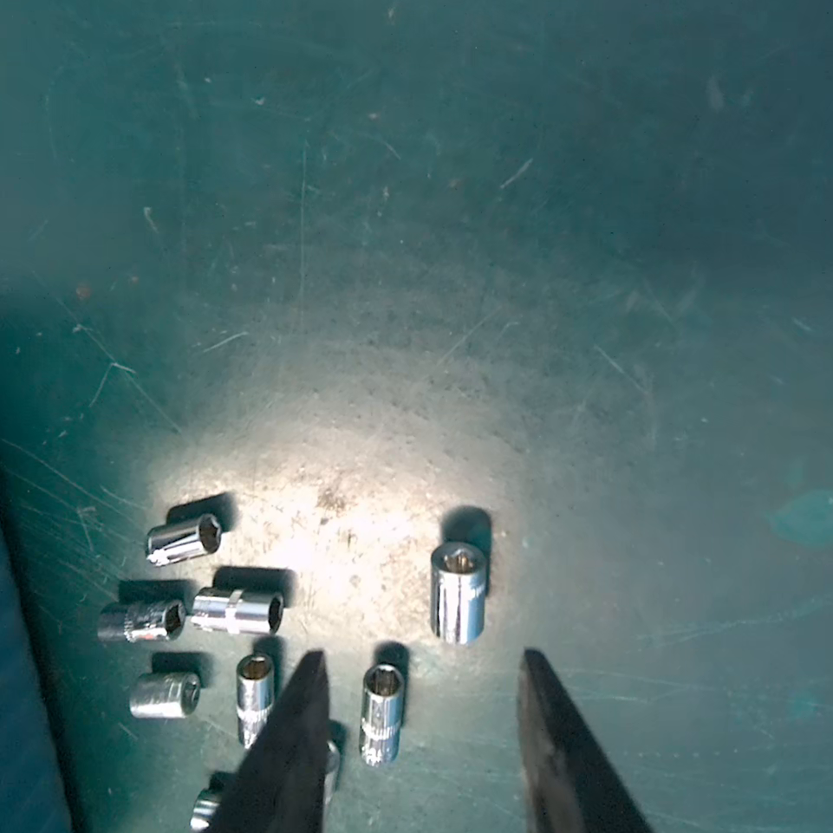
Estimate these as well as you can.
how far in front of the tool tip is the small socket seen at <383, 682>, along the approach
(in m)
For the fingertips to be even with the small socket seen at <383, 682>, the arm must advance 0.063 m.
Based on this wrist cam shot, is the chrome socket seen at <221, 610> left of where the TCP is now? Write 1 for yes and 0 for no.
1
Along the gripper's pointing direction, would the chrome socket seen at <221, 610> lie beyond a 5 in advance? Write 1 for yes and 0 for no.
0
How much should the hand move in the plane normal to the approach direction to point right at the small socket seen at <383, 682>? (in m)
To center the small socket seen at <383, 682> on the tool axis, the gripper moves 0.008 m to the left and 0.077 m down.
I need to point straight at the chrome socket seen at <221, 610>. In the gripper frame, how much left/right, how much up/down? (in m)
Aligning the claw with the chrome socket seen at <221, 610> in the gripper's frame takes 0.058 m to the left and 0.053 m down.
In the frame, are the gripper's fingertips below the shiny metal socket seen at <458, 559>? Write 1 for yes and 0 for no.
1.
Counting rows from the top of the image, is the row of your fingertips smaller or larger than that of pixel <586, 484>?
The row number is larger for the fingertips.
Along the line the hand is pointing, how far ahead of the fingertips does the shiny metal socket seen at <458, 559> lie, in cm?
To be level with the shiny metal socket seen at <458, 559>, the gripper must still advance 6.4 cm.
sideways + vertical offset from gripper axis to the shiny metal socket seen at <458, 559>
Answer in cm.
Aligning the claw with the shiny metal socket seen at <458, 559> in the gripper's own frame takes 1.4 cm to the right and 3.0 cm down.
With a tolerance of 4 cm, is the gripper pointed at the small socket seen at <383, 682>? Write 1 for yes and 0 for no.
0
